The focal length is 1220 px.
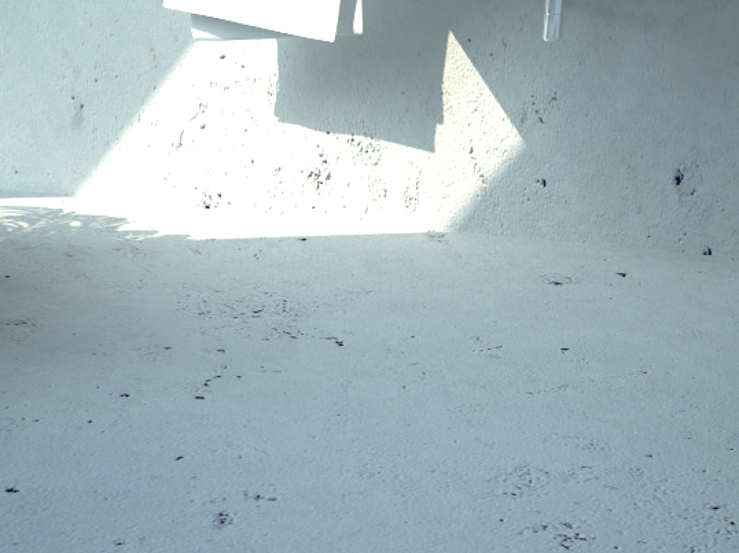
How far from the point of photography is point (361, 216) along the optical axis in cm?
305

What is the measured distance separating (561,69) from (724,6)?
404 mm

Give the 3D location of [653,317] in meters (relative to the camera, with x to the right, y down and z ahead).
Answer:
(0.58, 0.08, 2.46)

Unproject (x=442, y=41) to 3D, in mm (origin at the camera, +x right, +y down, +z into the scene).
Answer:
(175, -561, 2886)

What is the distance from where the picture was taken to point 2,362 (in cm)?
212

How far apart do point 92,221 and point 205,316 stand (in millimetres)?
717

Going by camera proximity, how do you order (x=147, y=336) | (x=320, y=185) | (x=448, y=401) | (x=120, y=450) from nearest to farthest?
(x=120, y=450), (x=448, y=401), (x=147, y=336), (x=320, y=185)

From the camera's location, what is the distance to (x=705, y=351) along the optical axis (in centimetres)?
229

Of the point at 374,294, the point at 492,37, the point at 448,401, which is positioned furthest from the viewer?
the point at 492,37

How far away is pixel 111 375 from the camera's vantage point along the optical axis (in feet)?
6.83

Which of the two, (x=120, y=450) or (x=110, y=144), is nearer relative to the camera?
(x=120, y=450)

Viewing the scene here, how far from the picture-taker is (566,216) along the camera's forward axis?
9.69 feet

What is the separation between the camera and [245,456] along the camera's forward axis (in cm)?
181

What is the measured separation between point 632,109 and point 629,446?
119 cm

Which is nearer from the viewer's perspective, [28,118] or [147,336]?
[147,336]

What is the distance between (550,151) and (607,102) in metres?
0.18

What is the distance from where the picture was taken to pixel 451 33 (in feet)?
9.43

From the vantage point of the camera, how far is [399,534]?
1.61 m

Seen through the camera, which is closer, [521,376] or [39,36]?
[521,376]

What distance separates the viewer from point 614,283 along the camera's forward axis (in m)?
2.67

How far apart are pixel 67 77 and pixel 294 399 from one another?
1.43m

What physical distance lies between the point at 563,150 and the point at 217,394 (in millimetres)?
1242

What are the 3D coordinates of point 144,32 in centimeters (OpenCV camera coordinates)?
(-55, -60, 302)
